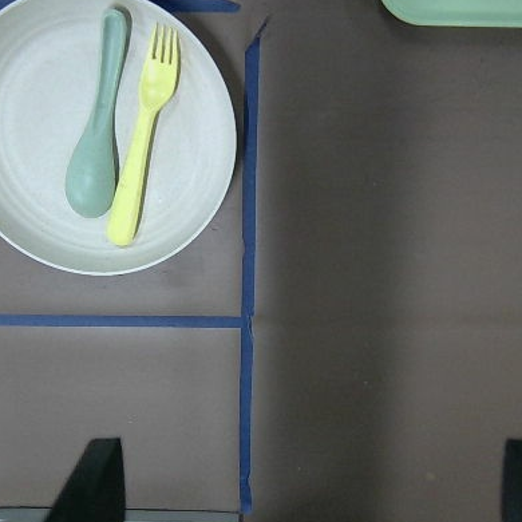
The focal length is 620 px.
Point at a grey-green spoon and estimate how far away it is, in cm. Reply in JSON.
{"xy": [94, 133], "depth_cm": 45.5}
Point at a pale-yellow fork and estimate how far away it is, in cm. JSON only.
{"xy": [143, 133], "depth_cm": 44.7}
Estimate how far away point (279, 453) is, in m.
0.545
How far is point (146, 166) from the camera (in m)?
0.465
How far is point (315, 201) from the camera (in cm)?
47.4
